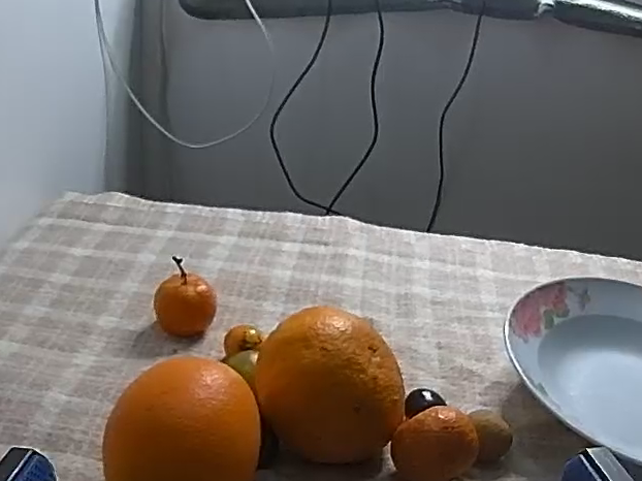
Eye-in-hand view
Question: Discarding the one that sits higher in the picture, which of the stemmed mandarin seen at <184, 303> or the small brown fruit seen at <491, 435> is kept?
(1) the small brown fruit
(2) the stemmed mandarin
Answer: 1

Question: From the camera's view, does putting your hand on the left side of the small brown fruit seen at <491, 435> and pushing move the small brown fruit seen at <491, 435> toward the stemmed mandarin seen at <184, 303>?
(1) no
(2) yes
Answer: 1

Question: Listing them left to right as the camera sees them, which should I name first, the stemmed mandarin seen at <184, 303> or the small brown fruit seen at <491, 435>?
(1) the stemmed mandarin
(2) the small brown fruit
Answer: 1

